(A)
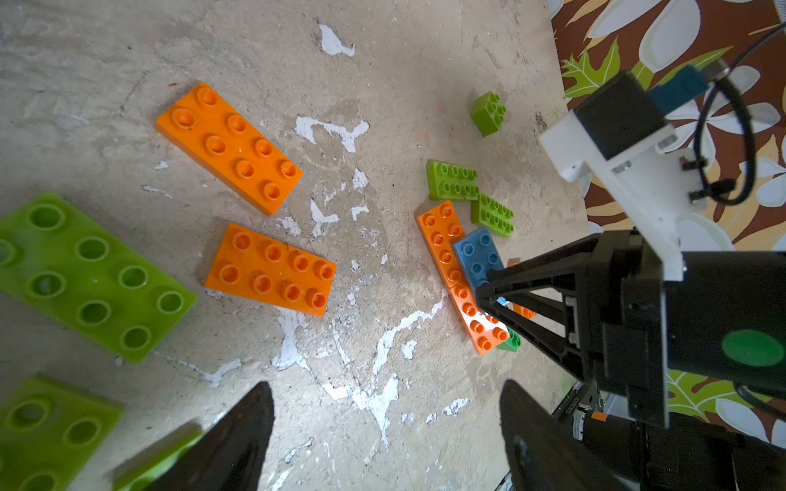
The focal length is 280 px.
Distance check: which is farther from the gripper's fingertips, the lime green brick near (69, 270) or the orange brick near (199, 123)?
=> orange brick
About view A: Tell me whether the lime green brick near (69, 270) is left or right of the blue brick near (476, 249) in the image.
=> left
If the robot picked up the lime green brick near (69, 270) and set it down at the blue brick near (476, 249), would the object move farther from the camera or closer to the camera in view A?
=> farther
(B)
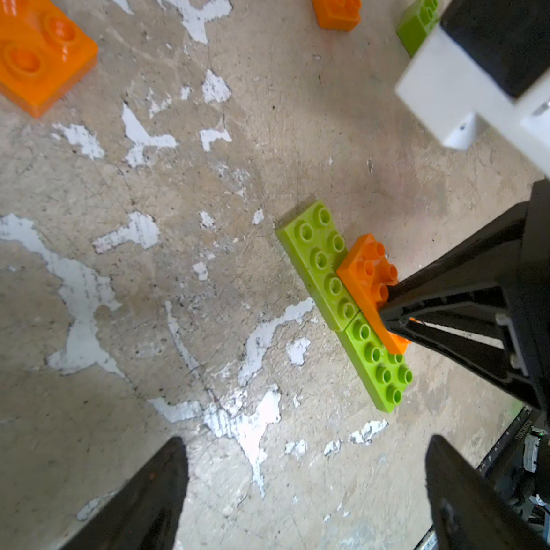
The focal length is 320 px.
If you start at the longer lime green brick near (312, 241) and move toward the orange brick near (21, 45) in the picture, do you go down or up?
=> up
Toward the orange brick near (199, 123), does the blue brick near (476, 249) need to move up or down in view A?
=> up
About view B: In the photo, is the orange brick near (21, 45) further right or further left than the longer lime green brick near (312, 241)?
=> left
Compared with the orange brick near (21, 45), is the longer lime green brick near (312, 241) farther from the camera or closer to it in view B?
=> farther
